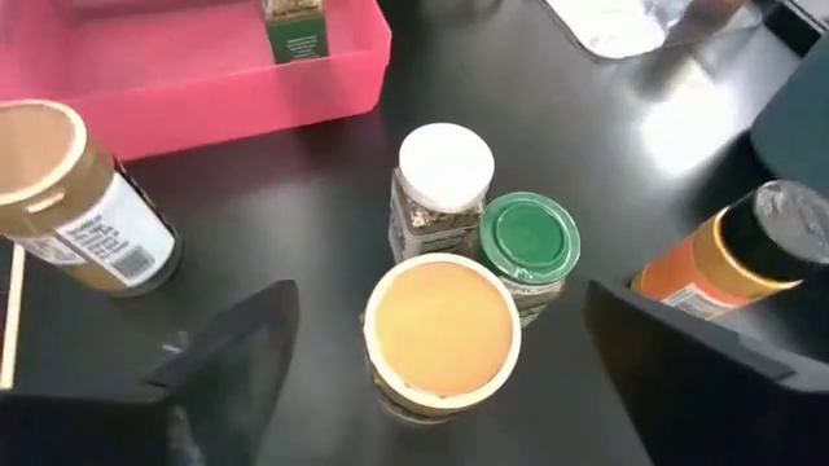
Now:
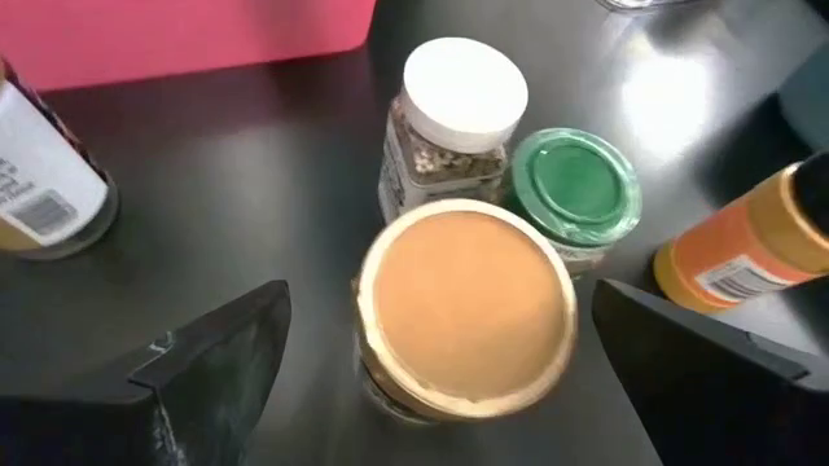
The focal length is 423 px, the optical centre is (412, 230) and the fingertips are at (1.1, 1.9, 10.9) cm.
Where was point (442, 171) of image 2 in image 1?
[432, 225]
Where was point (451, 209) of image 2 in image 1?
[431, 260]
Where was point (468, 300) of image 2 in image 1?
[442, 327]
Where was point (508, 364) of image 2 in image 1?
[469, 371]
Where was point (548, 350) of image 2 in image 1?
[498, 361]
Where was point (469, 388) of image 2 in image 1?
[441, 388]
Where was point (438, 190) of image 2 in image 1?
[431, 239]
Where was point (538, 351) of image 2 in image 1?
[490, 362]
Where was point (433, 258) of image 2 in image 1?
[417, 297]
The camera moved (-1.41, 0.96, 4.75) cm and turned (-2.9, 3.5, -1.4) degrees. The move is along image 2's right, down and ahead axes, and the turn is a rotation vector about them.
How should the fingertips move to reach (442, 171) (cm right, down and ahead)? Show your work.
Same point in image 1: (432, 225)
Lens distortion: small
Without the rotation = (432, 225) rotated by (2.9, -3.5, 1.4) degrees = (407, 204)
Disparity in x = 407 - 442 = -35 px
Pixels from centre = 407 - 412 = -5 px
Depth = (focal length * move right - pixels from centre * move ahead) / disparity = (423 * (-1.41) - (-5) * 4.75) / (-35) = (-596.43 - (-23.75)) / (-35) = -572.68 / (-35) = 16.4 cm
Right of the camera = (x - centre x) * depth / focal length = (442 - 412) * 16.4 / 423 = 1.2 cm
Down from the camera = (y - centre y) * depth / focal length = (171 - 230) * 16.4 / 423 = -2.3 cm
From the fingertips = (right, down, depth) - fingertips = (1.2, -2.3, 16.4) - (1.1, 1.9, 10.9) = (0.1, -4.2, 5.5) cm
Is that point where the fingertips would close? no
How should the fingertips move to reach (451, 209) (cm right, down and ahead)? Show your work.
Same point in image 1: (431, 260)
Lens distortion: small
Without the rotation = (431, 260) rotated by (2.9, -3.5, 1.4) degrees = (405, 239)
Disparity in x = 405 - 451 = -46 px
Pixels from centre = 405 - 412 = -7 px
Depth = (focal length * move right - pixels from centre * move ahead) / disparity = (423 * (-1.41) - (-7) * 4.75) / (-46) = (-596.43 - (-33.25)) / (-46) = -563.18 / (-46) = 12.2 cm
Right of the camera = (x - centre x) * depth / focal length = (451 - 412) * 12.2 / 423 = 1.1 cm
Down from the camera = (y - centre y) * depth / focal length = (209 - 230) * 12.2 / 423 = -0.6 cm
From the fingertips = (right, down, depth) - fingertips = (1.1, -0.6, 12.2) - (1.1, 1.9, 10.9) = (0.0, -2.5, 1.3) cm
Is that point where the fingertips would close? no
